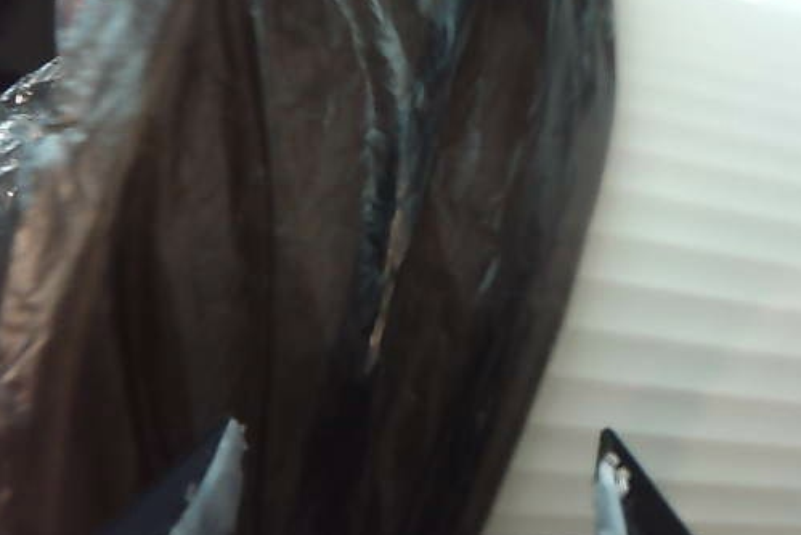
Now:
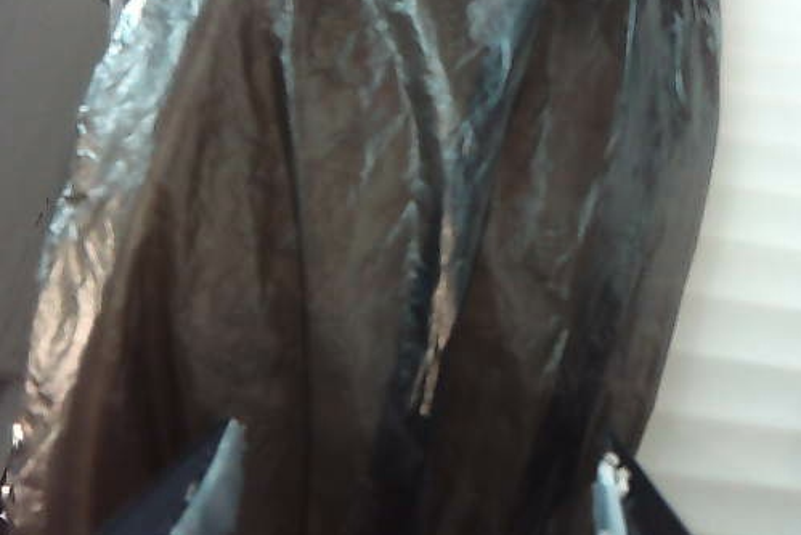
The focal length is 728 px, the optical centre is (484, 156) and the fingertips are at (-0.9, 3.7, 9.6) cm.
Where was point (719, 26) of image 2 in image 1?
[614, 22]
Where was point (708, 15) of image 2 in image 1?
[607, 13]
